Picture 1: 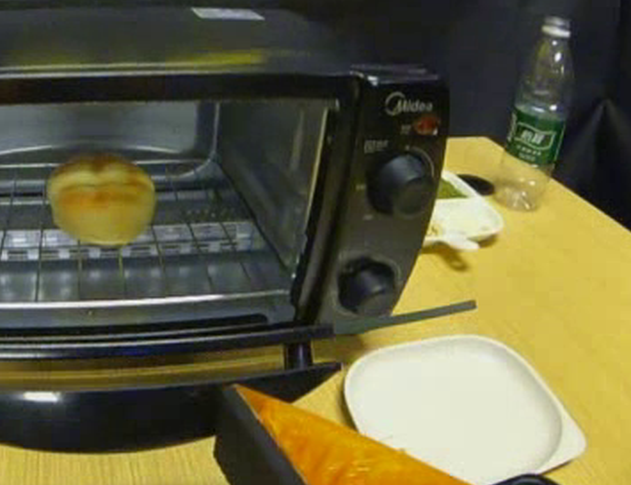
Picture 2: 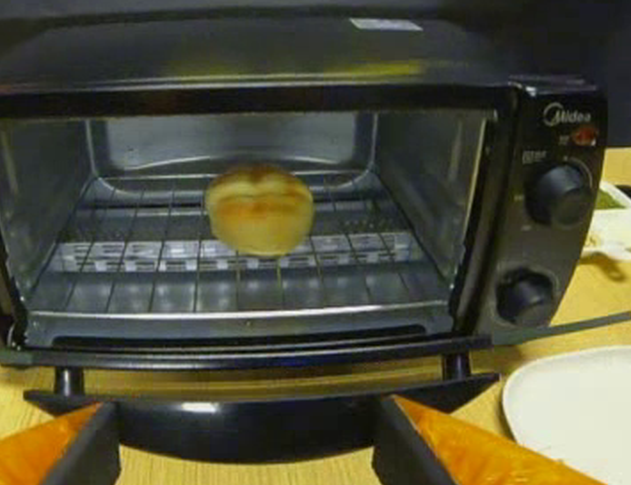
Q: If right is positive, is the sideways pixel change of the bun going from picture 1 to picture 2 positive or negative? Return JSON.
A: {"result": "positive"}
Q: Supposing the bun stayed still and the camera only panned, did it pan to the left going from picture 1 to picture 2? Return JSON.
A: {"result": "yes"}
